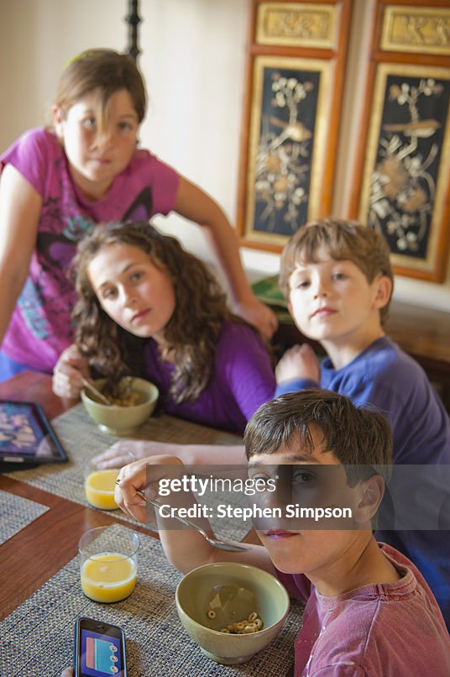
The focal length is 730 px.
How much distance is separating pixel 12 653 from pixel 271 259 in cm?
201

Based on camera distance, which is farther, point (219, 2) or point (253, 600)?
point (219, 2)

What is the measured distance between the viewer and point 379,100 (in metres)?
2.41

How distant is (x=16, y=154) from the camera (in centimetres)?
184

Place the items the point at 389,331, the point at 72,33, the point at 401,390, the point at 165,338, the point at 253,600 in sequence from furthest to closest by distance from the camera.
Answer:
the point at 72,33 → the point at 389,331 → the point at 165,338 → the point at 401,390 → the point at 253,600

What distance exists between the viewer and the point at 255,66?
259 centimetres

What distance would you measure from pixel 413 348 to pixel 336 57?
1.02 meters

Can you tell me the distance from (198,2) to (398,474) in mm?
1974

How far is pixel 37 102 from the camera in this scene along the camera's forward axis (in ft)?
10.2

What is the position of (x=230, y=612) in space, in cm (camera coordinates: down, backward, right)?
(41, -108, 1)

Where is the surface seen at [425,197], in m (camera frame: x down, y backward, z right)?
(-0.46, -2.41, 0.65)

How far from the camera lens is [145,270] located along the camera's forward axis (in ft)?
5.44

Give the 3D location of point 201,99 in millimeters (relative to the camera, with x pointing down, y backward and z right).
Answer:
(-899, -2768, -91)

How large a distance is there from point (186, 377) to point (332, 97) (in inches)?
49.6

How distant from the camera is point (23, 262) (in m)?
1.83

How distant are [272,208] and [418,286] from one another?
0.60 metres

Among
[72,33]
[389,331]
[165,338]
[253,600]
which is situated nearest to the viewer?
[253,600]

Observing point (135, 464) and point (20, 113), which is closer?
point (135, 464)

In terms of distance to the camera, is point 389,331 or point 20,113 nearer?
point 389,331

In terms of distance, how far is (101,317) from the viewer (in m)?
1.78

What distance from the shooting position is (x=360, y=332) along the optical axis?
5.01 ft

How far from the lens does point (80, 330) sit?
180 centimetres

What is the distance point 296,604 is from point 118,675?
31 cm
